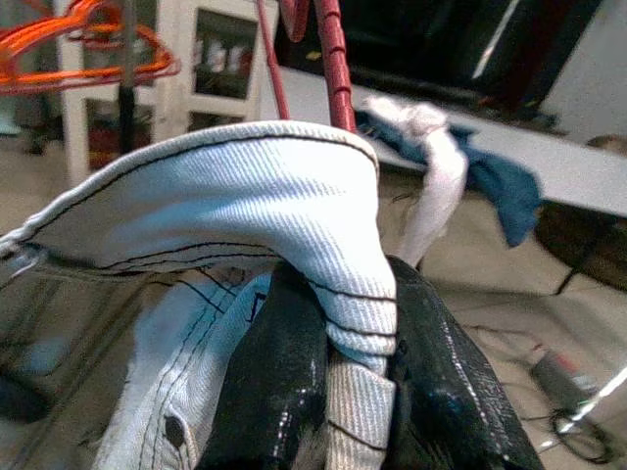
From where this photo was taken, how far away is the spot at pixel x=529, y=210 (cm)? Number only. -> 82.6
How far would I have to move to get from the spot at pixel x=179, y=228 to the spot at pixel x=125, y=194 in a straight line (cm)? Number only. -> 1.4
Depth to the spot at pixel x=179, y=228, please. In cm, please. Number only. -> 8.4
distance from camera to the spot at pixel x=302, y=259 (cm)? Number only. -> 6.6
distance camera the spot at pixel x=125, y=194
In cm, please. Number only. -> 8.4
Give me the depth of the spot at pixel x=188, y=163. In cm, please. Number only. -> 7.1
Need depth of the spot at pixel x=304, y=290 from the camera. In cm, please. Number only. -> 6.7
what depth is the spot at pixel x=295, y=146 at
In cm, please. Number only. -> 6.5
